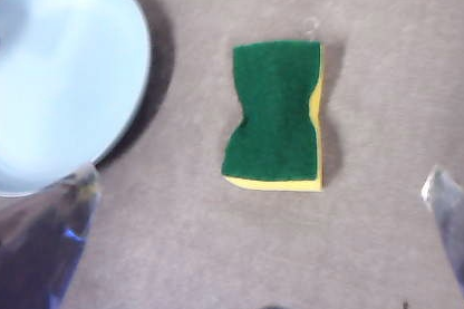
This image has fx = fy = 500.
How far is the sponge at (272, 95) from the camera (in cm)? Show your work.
Actual size ≈ 10.5 cm
Edge pixels: (272, 189), (273, 40)
Size in pixels = sqrt((273 - 272)^2 + (189 - 40)^2) = 149 px
Distance from the camera = focal length * actual size / size in pixels = 500 * 10.5 / 149 = 35.2 cm
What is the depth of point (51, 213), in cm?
10.1
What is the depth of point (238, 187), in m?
0.36
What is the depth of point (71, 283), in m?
0.11
